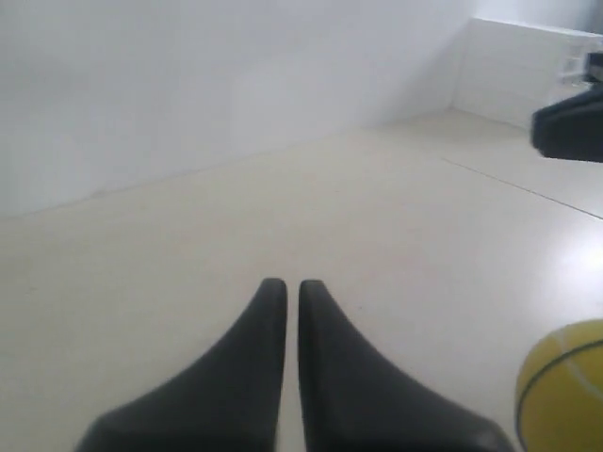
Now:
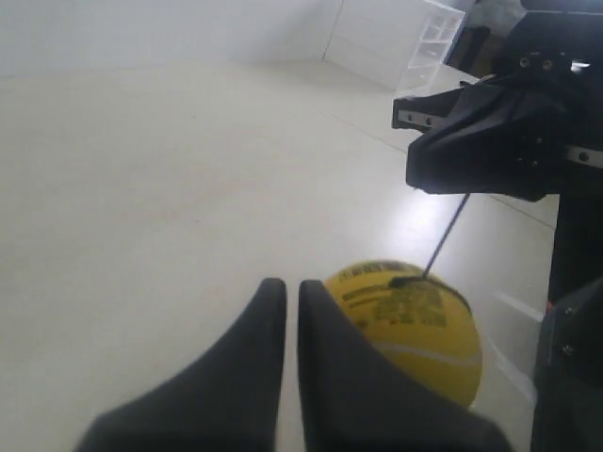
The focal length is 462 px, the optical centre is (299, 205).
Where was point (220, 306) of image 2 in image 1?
hidden
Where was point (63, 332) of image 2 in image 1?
hidden
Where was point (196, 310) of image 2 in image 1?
hidden
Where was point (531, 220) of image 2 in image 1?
out of view
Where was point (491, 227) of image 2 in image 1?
out of view
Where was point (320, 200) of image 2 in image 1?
[477, 267]
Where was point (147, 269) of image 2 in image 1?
hidden
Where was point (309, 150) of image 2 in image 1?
[454, 210]
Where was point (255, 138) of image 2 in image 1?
[397, 204]
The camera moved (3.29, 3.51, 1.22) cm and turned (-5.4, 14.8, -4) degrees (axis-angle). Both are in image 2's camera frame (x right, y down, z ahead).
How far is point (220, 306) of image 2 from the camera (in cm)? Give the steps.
In image 1: hidden, so can't triangulate
Depth ≈ 37.8 cm
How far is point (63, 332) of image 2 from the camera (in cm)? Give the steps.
In image 1: hidden, so can't triangulate
Depth ≈ 31.4 cm
